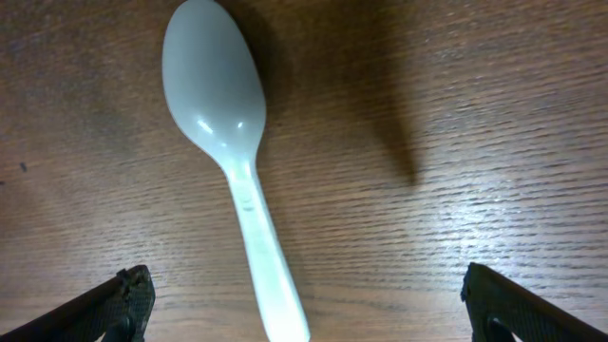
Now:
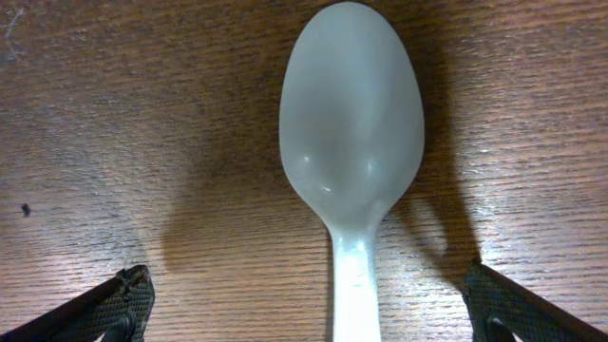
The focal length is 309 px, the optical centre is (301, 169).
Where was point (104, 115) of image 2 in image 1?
[61, 93]
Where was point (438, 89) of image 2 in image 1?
[276, 53]
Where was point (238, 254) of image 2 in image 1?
[169, 192]
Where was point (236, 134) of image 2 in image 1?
[147, 100]
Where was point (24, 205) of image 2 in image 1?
[21, 164]
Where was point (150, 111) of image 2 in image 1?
[89, 88]
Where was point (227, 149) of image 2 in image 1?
[144, 112]
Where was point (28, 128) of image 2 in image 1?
[15, 107]
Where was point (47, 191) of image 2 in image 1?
[34, 152]
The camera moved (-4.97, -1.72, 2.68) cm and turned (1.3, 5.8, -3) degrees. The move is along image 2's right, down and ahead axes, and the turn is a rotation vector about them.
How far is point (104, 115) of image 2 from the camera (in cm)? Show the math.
Same point in image 1: (61, 93)
Lens distortion: small
Corrected for the turn = (61, 93) rotated by (-1.3, -5.8, 3) degrees = (13, 80)
Disparity in x = 13 - 104 = -91 px
Pixels from centre = 13 - 301 = -288 px
Depth = (focal length * move right - pixels from centre * move ahead) / disparity = (309 * (-4.97) - (-288) * 2.68) / (-91) = (-1535.73 - (-771.84)) / (-91) = -763.89 / (-91) = 8.4 cm
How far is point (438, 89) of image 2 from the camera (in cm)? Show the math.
Same point in image 1: (276, 53)
Lens distortion: small
Corrected for the turn = (276, 53) rotated by (-1.3, -5.8, 3) degrees = (250, 58)
Disparity in x = 250 - 438 = -188 px
Pixels from centre = 250 - 301 = -51 px
Depth = (focal length * move right - pixels from centre * move ahead) / disparity = (309 * (-4.97) - (-51) * 2.68) / (-188) = (-1535.73 - (-136.68)) / (-188) = -1399.05 / (-188) = 7.4 cm
